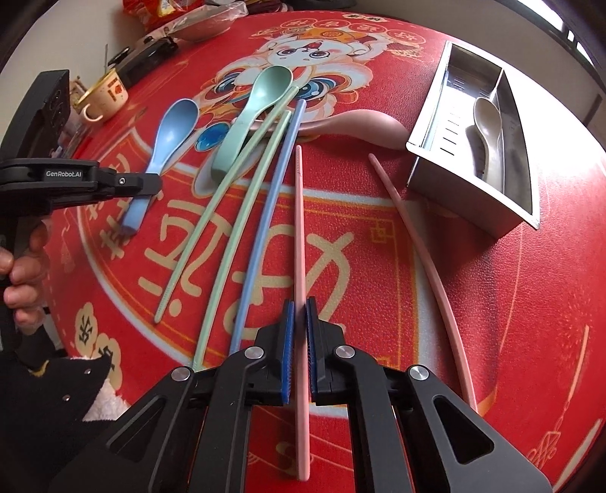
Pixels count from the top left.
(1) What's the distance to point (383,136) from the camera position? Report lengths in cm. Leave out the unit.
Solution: 14.5
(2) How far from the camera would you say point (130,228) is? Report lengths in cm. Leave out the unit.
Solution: 16.0
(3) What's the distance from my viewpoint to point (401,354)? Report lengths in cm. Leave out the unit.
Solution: 11.1
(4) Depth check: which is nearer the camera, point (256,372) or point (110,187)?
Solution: point (256,372)
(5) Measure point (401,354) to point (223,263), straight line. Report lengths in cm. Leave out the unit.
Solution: 11.6
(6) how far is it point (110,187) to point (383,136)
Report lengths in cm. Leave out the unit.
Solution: 20.4
